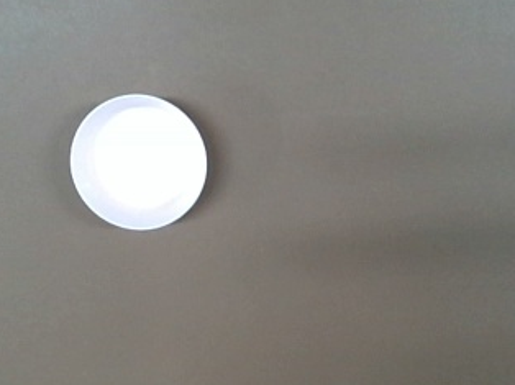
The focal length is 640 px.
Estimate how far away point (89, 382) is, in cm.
65.2
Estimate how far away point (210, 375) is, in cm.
65.1
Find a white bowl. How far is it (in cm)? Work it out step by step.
Location: (136, 153)
Opposite edges: (138, 95), (138, 230)
Size in pixels = 230 − 95 = 135 px
Physical size ≈ 12.2 cm
Distance from the camera = focal length × physical size / size in pixels = 640 × 12.2 / 135 = 57.8 cm
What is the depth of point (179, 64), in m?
0.58
